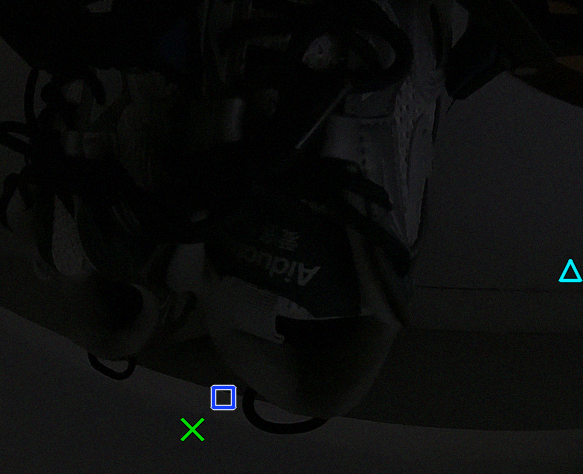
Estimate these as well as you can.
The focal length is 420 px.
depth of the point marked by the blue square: 22.7 cm
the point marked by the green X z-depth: 20.9 cm
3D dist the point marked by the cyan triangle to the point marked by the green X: 23.4 cm
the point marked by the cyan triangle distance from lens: 20.5 cm
